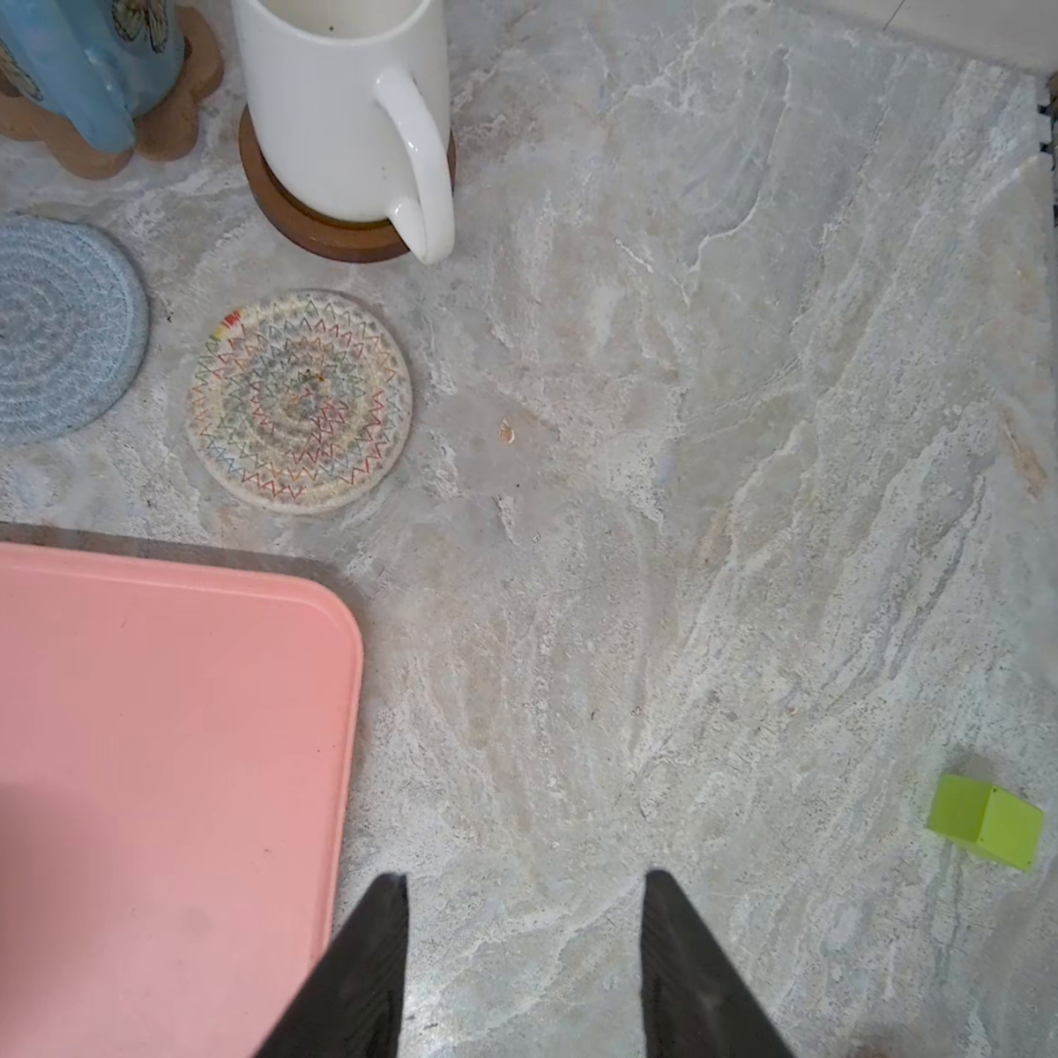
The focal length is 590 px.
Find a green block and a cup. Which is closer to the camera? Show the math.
Green block: pixel (979, 813), depth: about 28.9 cm
Cup: pixel (344, 63), depth: about 22.8 cm
Comparison: 22.8 < 28.9
Closer to the camera: cup
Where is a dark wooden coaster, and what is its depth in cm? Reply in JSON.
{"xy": [344, 240], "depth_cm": 30.2}
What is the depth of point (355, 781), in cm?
27.3
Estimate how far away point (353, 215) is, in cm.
29.5
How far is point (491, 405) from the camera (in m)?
0.312
